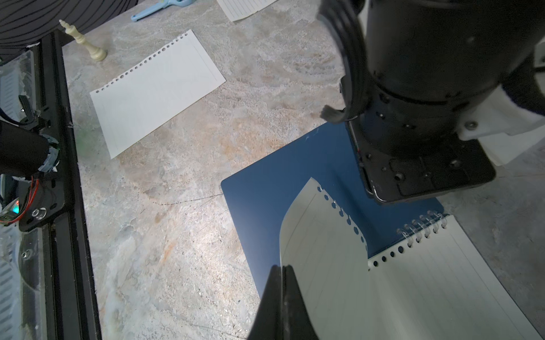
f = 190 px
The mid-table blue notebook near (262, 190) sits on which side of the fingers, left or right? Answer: left
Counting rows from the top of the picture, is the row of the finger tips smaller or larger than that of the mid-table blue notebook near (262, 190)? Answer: larger
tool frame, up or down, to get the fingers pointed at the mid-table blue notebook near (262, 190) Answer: down
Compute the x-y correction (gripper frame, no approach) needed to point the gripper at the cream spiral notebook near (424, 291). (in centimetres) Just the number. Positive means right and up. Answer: 14.4, -9.6
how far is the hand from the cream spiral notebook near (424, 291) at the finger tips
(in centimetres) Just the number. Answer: 18.2
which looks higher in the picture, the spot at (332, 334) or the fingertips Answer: the fingertips
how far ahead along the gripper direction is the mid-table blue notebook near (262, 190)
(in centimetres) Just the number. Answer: 13.9
